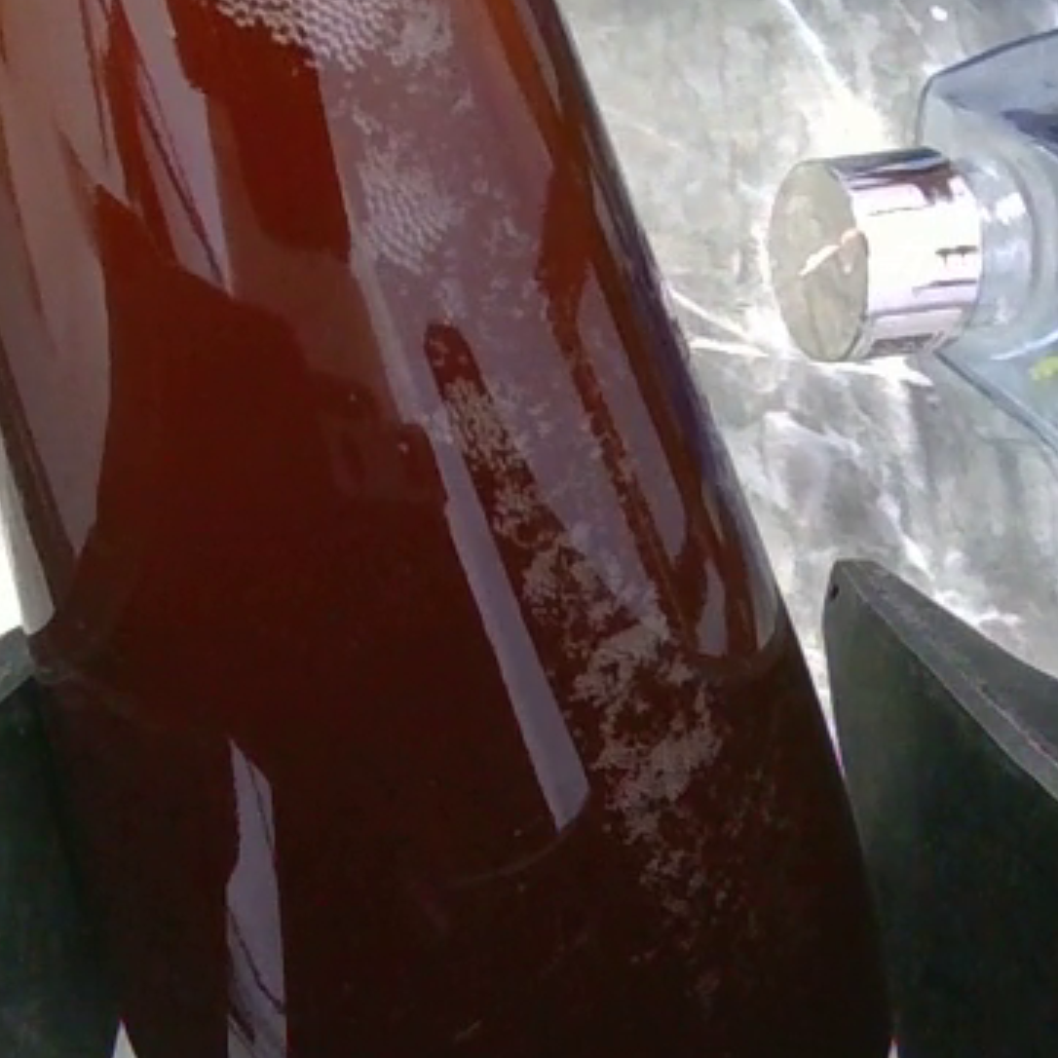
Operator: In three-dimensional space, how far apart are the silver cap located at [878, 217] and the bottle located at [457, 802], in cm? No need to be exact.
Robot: 14 centimeters.
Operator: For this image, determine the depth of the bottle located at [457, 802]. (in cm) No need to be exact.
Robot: 8 centimeters.
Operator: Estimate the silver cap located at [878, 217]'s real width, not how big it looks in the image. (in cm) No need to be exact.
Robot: 3 centimeters.
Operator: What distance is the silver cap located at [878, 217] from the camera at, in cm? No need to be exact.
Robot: 20 centimeters.
